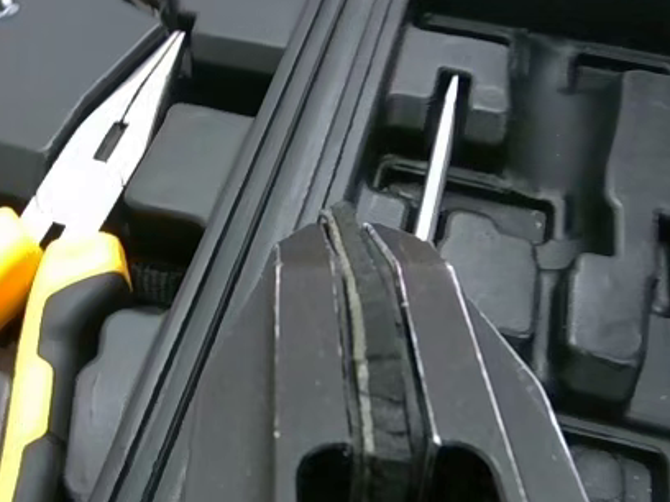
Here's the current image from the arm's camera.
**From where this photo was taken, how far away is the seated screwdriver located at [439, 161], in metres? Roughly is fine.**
Approx. 0.15 metres

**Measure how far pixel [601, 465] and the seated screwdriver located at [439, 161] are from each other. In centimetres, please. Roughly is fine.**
Approx. 7 centimetres

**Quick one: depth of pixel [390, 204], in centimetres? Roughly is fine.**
Approx. 14 centimetres

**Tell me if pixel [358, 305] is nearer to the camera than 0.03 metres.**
No

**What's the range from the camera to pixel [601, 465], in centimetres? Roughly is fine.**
Approx. 12 centimetres

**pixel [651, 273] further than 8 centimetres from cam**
Yes

